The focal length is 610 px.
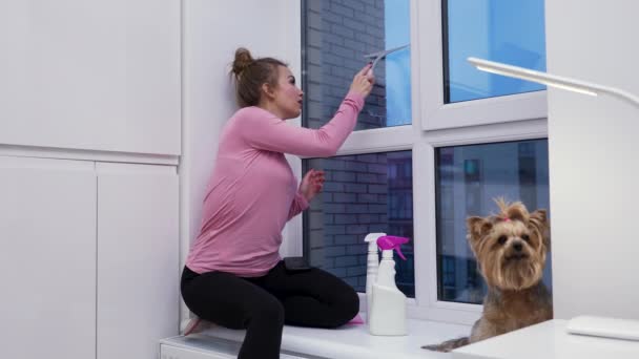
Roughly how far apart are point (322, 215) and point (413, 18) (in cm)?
75

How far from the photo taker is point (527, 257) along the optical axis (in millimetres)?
1347

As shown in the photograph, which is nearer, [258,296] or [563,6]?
[563,6]

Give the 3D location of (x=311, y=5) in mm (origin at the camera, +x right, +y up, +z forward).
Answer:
(-29, 637, 2252)

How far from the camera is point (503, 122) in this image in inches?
66.8

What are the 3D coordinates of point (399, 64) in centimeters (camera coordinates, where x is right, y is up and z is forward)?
(26, 37, 199)

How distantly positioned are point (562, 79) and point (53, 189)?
1280 mm

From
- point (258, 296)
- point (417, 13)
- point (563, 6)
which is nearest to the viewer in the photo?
point (563, 6)

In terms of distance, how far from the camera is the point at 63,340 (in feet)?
5.36

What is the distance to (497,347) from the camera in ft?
3.36

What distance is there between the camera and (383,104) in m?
2.04

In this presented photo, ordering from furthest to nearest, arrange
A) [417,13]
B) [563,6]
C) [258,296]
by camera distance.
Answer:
[417,13]
[258,296]
[563,6]

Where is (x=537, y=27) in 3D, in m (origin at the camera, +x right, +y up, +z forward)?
(0.59, 0.41, 1.68)

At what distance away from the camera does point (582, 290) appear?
1293mm

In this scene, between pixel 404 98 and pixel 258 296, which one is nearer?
pixel 258 296

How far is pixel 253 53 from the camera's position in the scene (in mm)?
2158

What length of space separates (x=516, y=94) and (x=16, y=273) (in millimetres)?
1386

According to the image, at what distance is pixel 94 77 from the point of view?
1709mm

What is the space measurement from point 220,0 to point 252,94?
0.34 meters

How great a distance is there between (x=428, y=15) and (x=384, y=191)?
579 millimetres

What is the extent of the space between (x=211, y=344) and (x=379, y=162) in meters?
0.79

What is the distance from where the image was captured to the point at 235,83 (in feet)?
6.85
